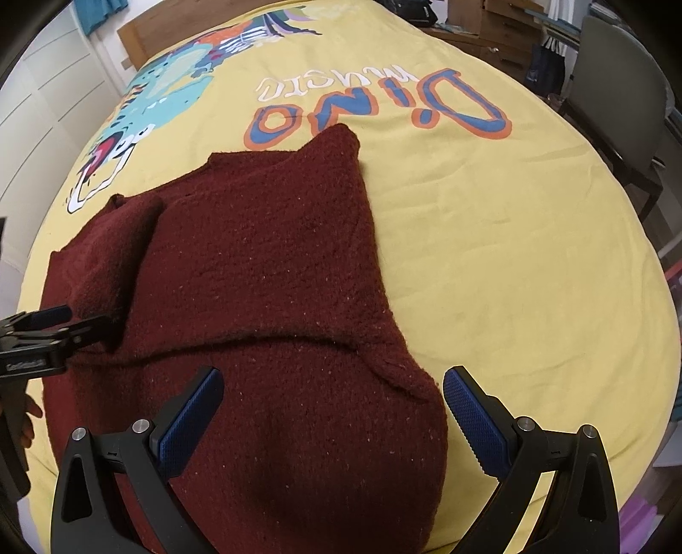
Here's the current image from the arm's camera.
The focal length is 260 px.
Q: What's the range from the camera to the surface at (x=131, y=269)? Round it.
A: Approximately 8 inches
Q: Kindly provide the distance between the surface at (x=341, y=288) and the surface at (x=321, y=222). Round it.
A: Approximately 2 inches
Q: Out of the surface at (x=201, y=211) and the surface at (x=321, y=222), which is closer in?
A: The surface at (x=321, y=222)
Q: Q: distance between the surface at (x=507, y=205) and the surface at (x=131, y=269)? Round it.
A: Approximately 14 inches
Q: Seen from the camera, which is farther off, the surface at (x=507, y=205) or the surface at (x=341, y=288)?
A: The surface at (x=507, y=205)
Q: Give me the depth of the surface at (x=417, y=284). Round it.
A: Approximately 7 inches
Q: Please report the distance between the lens and the surface at (x=153, y=254). Round it.
A: Approximately 8 inches
